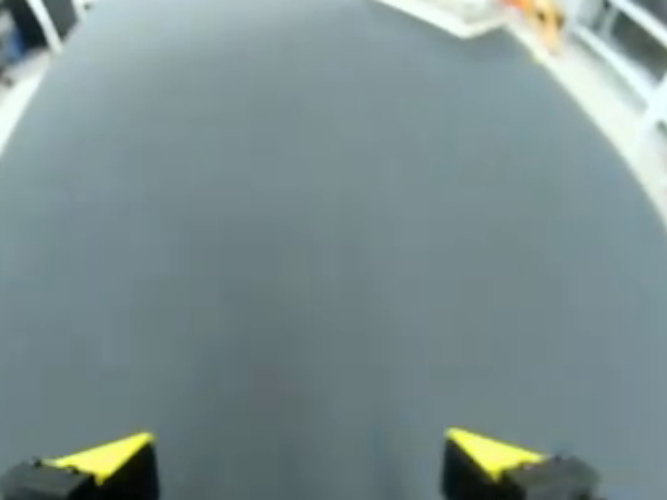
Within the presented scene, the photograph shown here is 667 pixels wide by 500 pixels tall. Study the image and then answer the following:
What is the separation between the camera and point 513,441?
19.4 cm

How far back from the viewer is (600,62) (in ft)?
8.071

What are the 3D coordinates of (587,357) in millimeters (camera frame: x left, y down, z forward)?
(-179, 68, 229)

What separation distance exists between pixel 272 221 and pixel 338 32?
1.011ft

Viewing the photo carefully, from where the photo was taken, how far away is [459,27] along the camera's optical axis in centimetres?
48.3

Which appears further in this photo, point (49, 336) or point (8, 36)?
point (8, 36)

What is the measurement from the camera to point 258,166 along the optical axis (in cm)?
29.0

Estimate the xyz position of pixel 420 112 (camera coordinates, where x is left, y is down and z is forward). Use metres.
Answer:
(-0.082, -0.128, 0.351)

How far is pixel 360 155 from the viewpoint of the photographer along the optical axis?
307mm

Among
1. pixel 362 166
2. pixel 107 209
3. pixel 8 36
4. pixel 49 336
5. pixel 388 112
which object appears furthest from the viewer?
pixel 8 36

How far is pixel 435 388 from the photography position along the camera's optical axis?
209 millimetres

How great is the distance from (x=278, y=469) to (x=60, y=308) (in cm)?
17.0

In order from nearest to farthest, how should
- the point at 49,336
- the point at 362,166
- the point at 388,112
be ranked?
the point at 49,336, the point at 362,166, the point at 388,112

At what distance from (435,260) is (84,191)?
10.45 inches

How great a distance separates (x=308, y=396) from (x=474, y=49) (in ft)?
1.570

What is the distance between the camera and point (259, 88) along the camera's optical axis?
351mm

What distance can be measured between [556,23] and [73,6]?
361.0 cm

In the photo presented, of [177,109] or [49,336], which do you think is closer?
[49,336]

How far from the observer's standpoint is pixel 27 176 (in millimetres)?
273

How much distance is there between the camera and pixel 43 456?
0.157m

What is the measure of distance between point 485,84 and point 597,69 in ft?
9.606

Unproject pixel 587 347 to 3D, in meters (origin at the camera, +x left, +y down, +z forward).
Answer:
(-0.181, 0.063, 0.233)

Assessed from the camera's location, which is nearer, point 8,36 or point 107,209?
point 107,209
